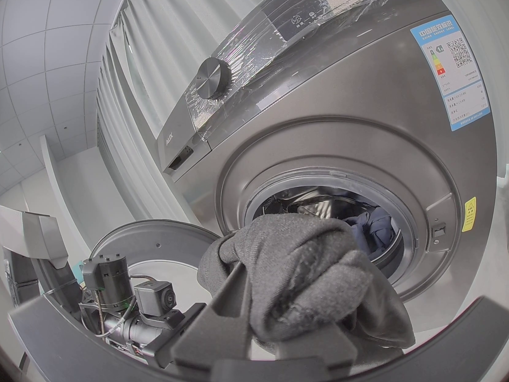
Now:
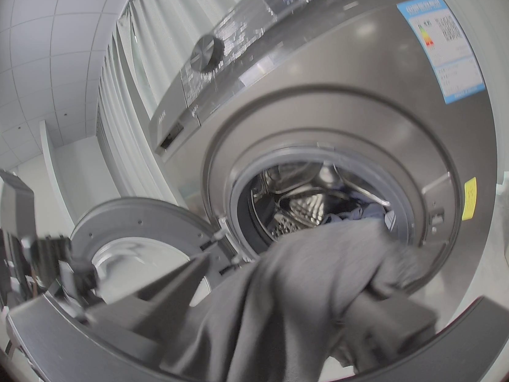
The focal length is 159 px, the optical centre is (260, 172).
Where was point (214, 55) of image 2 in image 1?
[221, 82]
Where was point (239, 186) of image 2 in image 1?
[253, 207]
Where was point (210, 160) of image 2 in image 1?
[222, 181]
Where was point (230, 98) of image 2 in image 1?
[240, 126]
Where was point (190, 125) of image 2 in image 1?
[200, 149]
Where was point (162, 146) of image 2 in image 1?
[171, 167]
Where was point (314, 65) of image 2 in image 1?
[325, 96]
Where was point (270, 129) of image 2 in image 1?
[282, 155]
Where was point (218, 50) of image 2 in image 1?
[225, 77]
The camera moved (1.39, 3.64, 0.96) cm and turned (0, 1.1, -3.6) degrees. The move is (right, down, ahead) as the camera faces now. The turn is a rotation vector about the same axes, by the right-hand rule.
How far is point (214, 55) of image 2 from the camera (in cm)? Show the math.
Same point in image 1: (221, 82)
Lens distortion: too large to triangulate
Depth ≈ 17.5 cm
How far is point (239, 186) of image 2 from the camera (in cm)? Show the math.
Same point in image 1: (253, 207)
Lens distortion: small
Without the rotation = (253, 207) rotated by (0, -1.1, 3.6) degrees = (248, 206)
Shift in y = 206 − 186 = 20 px
Pixels from centre = 206 − 172 = 34 px
Depth = (focal length × move down − pixels from centre × move ahead) ÷ shift = (159 × 3.64 − 34 × 0.96) ÷ 20 = (578.76 − 32.64) ÷ 20 = 546.12 ÷ 20 = 27.3 cm
